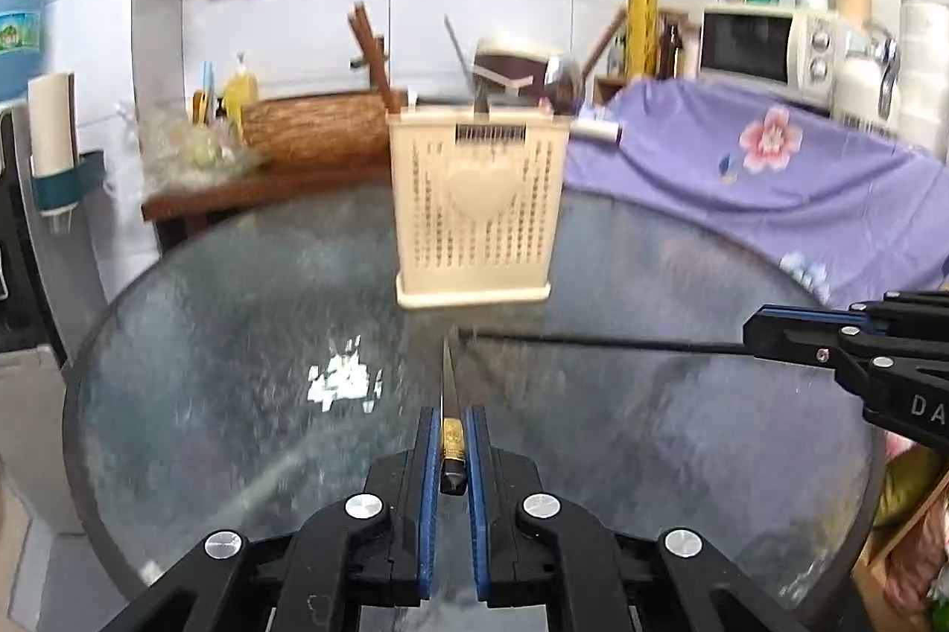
The cream perforated utensil holder at (478, 183) measures 13.2 cm across.
Between the purple floral cloth at (789, 193) and the cream perforated utensil holder at (478, 183), the one lying at greater depth is the purple floral cloth.
As far as I can tell, the microwave at (784, 52) is 75.5 cm from the camera.
distance from the cream perforated utensil holder at (478, 183) to the microwave at (784, 52) is roughly 100.9 cm
